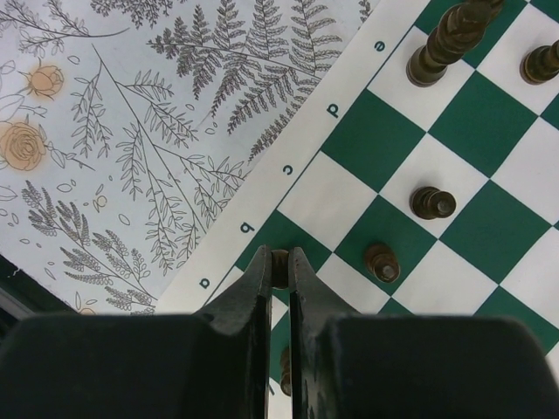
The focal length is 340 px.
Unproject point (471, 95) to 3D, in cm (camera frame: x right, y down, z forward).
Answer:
(9.0, -5.6, 16.3)

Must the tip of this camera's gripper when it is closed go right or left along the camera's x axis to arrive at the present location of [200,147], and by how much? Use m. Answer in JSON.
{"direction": "left", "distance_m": 0.042}

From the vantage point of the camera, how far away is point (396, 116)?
0.548ft

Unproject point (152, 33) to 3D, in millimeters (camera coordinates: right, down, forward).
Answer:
(-69, -95, 180)

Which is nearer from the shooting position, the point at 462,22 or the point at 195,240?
the point at 462,22

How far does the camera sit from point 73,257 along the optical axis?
0.633ft

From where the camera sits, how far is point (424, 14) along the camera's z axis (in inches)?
6.42

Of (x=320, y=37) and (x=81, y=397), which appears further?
(x=320, y=37)

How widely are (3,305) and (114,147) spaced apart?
12.0cm

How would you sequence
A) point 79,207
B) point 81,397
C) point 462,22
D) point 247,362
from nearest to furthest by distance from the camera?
point 81,397 < point 247,362 < point 462,22 < point 79,207

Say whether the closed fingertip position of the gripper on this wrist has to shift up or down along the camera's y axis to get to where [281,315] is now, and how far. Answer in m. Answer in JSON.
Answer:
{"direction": "down", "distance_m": 0.035}

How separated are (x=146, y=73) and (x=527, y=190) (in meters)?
0.20

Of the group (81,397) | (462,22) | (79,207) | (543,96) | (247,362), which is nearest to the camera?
(81,397)

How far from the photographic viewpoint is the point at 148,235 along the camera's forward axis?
187 millimetres

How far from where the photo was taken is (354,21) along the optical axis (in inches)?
6.61

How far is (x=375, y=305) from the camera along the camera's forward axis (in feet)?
0.57

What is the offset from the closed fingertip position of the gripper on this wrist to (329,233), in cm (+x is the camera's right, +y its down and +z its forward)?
(2.6, -0.9, 2.5)

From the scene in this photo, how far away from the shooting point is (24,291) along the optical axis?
0.660ft

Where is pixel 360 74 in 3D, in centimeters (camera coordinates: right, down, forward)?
(3.8, -6.8, 16.8)

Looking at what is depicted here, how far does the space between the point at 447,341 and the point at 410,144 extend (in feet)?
0.49

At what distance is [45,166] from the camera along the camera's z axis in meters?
0.19

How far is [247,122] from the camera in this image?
0.18m

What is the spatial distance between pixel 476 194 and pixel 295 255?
3.84 inches

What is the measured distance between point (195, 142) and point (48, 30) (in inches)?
4.12

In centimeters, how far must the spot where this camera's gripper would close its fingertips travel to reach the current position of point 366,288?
5.4

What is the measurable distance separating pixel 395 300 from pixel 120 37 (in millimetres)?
201
